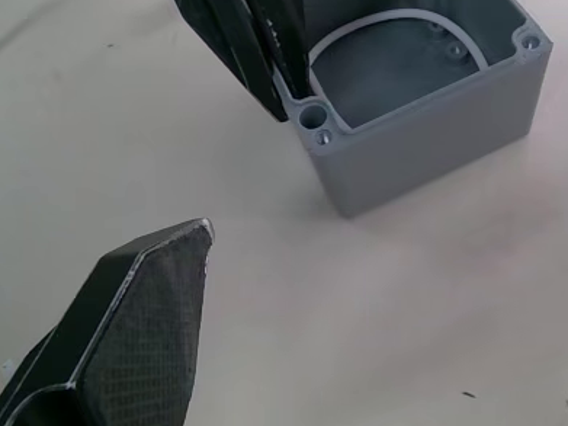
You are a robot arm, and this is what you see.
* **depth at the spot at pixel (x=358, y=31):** 207 millimetres
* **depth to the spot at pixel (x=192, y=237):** 102 millimetres
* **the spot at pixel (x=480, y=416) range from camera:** 140 millimetres
